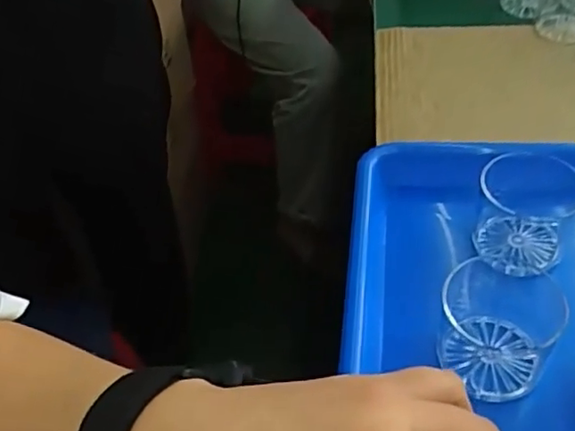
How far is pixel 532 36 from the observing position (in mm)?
549

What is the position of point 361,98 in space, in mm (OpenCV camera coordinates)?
(132, -209, 1044)

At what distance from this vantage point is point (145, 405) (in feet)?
0.755

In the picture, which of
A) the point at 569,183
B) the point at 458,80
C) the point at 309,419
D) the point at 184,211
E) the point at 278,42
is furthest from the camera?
the point at 184,211

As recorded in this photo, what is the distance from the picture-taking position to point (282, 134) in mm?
1151

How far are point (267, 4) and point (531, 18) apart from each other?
22.88 inches

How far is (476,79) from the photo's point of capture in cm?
52.9

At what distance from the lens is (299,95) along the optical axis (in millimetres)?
1083

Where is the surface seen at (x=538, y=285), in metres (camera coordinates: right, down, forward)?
(0.152, 0.042, 0.352)

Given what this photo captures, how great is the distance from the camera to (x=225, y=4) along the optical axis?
3.600ft

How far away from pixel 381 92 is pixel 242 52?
0.701 m

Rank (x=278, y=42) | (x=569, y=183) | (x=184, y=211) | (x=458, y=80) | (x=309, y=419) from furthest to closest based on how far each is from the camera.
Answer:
(x=184, y=211) > (x=278, y=42) > (x=458, y=80) > (x=569, y=183) > (x=309, y=419)

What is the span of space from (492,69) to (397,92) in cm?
9.1

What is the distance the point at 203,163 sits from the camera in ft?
3.781

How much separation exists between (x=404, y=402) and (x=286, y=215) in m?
1.032

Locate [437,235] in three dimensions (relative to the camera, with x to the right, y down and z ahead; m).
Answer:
(0.112, 0.015, 0.436)

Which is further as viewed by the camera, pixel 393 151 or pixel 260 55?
pixel 260 55

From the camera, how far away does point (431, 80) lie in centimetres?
52.4

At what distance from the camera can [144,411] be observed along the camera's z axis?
0.747 feet

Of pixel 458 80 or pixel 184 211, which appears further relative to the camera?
pixel 184 211

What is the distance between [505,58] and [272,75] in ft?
2.160

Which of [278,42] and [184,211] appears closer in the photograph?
[278,42]

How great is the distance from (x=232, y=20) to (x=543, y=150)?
84.7cm
